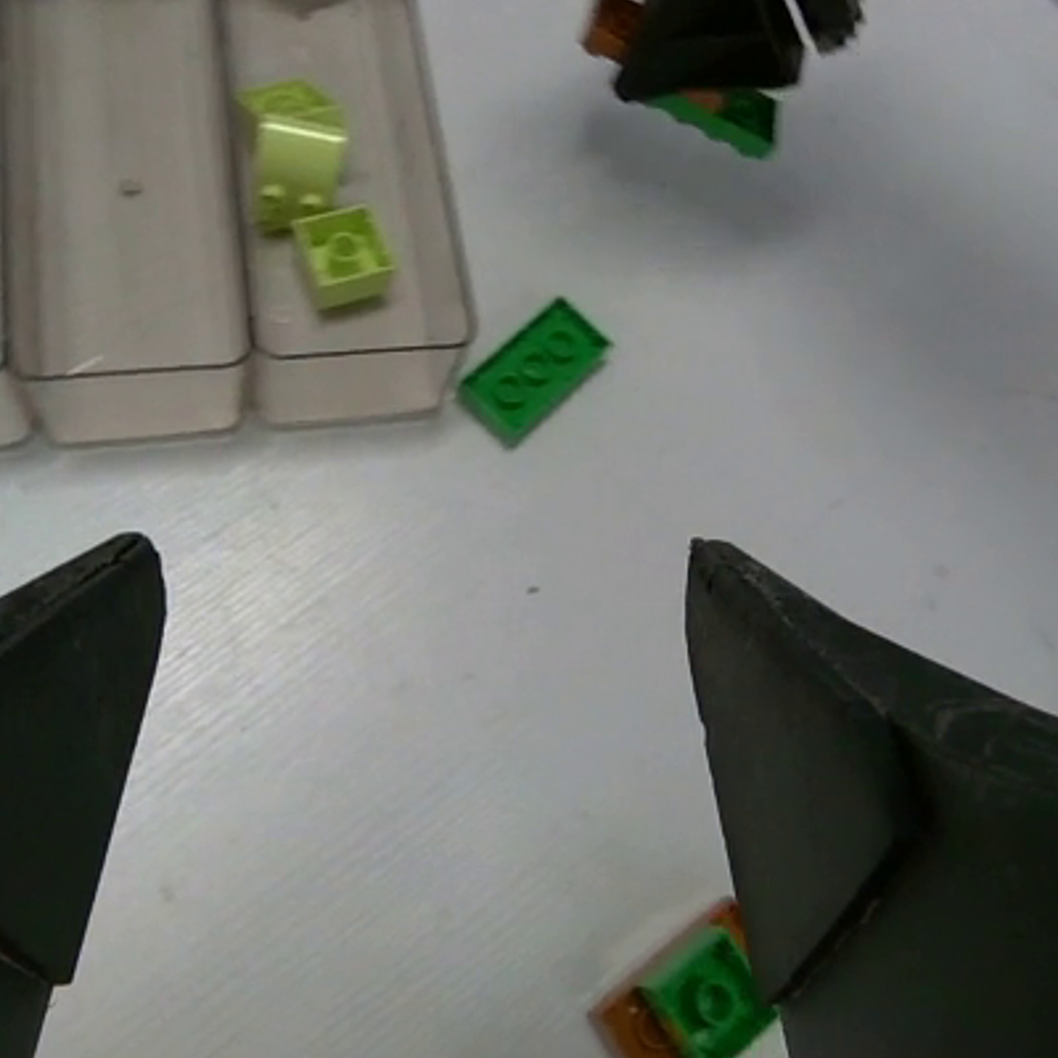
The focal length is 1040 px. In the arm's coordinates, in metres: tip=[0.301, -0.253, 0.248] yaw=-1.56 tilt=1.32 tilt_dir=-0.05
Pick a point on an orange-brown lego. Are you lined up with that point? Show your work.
Orange-brown lego: pixel (625, 1024)
Where the gripper would land if it went straight down: (299, 774)
Gap right in the image ≈ 0.110 m
Gap up in the image ≈ -0.077 m
Image right, in the arm's axes = (cos(yaw), sin(yaw)) = (cos(-1.56), sin(-1.56)) = (0.011, -1.000)
Image up, in the arm's axes = (-sin(yaw), cos(yaw)) = (1.000, 0.011)
Move = gap right * image right + gap up * image up = 0.110 * (0.011, -1.000) + (-0.077) * (1.000, 0.011) = (-0.076, -0.111) m
Target = tip + move = (0.301, -0.253) + (-0.076, -0.111) = (0.225, -0.364) m
Length of the move = sqrt((-0.076)^2 + (-0.111)^2) = 0.135 m
Lined up (within 0.02 m)? 0.135 >= 0.02, so no
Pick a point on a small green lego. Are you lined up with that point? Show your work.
Small green lego: pixel (702, 993)
Where the gripper would land if it went straight down: (299, 774)
Gap right in the image ≈ 0.132 m
Gap up in the image ≈ -0.067 m
Image right, in the arm's axes = (cos(yaw), sin(yaw)) = (cos(-1.56), sin(-1.56)) = (0.011, -1.000)
Image up, in the arm's axes = (-sin(yaw), cos(yaw)) = (1.000, 0.011)
Move = gap right * image right + gap up * image up = 0.132 * (0.011, -1.000) + (-0.067) * (1.000, 0.011) = (-0.066, -0.133) m
Target = tip + move = (0.301, -0.253) + (-0.066, -0.133) = (0.235, -0.386) m
Length of the move = sqrt((-0.066)^2 + (-0.133)^2) = 0.148 m
Lined up (within 0.02 m)? 0.148 >= 0.02, so no
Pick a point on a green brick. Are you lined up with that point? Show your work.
Green brick: pixel (548, 358)
Where the gripper would land if it went straight down: (299, 774)
Gap right in the image ≈ 0.091 m
Gap up in the image ≈ 0.167 m
Image right, in the arm's axes = (cos(yaw), sin(yaw)) = (cos(-1.56), sin(-1.56)) = (0.011, -1.000)
Image up, in the arm's axes = (-sin(yaw), cos(yaw)) = (1.000, 0.011)
Move = gap right * image right + gap up * image up = 0.091 * (0.011, -1.000) + 0.167 * (1.000, 0.011) = (0.168, -0.089) m
Target = tip + move = (0.301, -0.253) + (0.168, -0.089) = (0.469, -0.342) m
Length of the move = sqrt(0.168^2 + (-0.089)^2) = 0.190 m
Lined up (within 0.02 m)? 0.190 >= 0.02, so no
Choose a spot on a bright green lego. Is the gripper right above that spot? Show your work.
Bright green lego: pixel (345, 252)
Where the gripper would land if it went straight down: (299, 774)
Gap right in the image ≈ 0.004 m
Gap up in the image ≈ 0.204 m
Image right, in the arm's axes = (cos(yaw), sin(yaw)) = (cos(-1.56), sin(-1.56)) = (0.011, -1.000)
Image up, in the arm's axes = (-sin(yaw), cos(yaw)) = (1.000, 0.011)
Move = gap right * image right + gap up * image up = 0.004 * (0.011, -1.000) + 0.204 * (1.000, 0.011) = (0.204, -0.002) m
Target = tip + move = (0.301, -0.253) + (0.204, -0.002) = (0.505, -0.255) m
Length of the move = sqrt(0.204^2 + (-0.002)^2) = 0.204 m
Lined up (within 0.02 m)? 0.204 >= 0.02, so no
